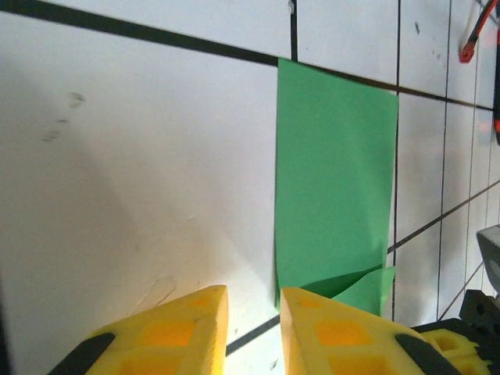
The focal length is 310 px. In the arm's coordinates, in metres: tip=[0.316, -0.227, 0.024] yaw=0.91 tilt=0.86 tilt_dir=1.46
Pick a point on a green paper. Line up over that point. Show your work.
Green paper: at (336, 144)
Going straight down, the gripper lands at: (224, 289)
Offset right in the picture ≈ 0.065 m
Offset up in the picture ≈ 0.052 m
Picture right, in the arm's axes = (cos(yaw), sin(yaw)) = (cos(0.91), sin(0.91)) = (0.614, 0.790)
Picture up, in the arm's axes = (-sin(yaw), cos(yaw)) = (-0.790, 0.614)
Move = offset right × picture right + offset up × picture up = 0.065 × (0.614, 0.790) + 0.052 × (-0.790, 0.614) = (-0.001, 0.083) m
Target = tip + move = (0.316, -0.227) + (-0.001, 0.083) = (0.315, -0.144) m
Length of the move = √((-0.001)² + 0.083²) = 0.083 m
Lined up already (within 0.02 m)? 0.083 ≥ 0.02, so no
